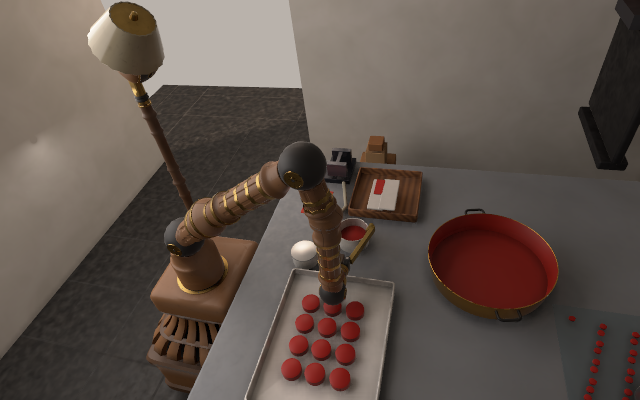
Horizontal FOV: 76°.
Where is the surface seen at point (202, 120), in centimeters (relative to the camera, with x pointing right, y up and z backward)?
(-114.5, 77.5, -402.4)

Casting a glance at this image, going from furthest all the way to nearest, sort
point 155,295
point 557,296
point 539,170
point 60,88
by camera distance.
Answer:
point 539,170 → point 60,88 → point 155,295 → point 557,296

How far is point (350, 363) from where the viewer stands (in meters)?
1.33

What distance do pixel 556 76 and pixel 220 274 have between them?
2.09 metres

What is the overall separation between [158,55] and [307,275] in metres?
0.93

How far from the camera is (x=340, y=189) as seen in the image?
1.98 meters

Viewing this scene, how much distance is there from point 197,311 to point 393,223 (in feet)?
2.90

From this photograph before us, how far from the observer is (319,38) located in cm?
250.4

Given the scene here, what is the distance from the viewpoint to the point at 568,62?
2.25m

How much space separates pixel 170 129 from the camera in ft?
13.01

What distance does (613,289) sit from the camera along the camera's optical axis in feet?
4.72

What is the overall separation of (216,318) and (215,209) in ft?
1.85

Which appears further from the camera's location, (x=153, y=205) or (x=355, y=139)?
(x=153, y=205)

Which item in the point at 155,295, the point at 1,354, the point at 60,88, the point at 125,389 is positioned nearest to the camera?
the point at 155,295

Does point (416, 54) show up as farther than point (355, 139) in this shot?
No

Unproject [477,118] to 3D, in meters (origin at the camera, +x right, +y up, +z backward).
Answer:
(0.993, 0.514, -2.603)

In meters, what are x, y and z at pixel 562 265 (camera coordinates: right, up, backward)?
(0.900, -0.243, -1.533)

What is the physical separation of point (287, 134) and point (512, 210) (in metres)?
2.31

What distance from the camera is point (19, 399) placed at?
2140 millimetres

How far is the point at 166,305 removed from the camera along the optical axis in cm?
166.7

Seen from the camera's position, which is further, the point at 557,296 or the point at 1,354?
the point at 1,354

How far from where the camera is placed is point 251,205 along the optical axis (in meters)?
1.20

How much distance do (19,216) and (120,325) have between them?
0.84m
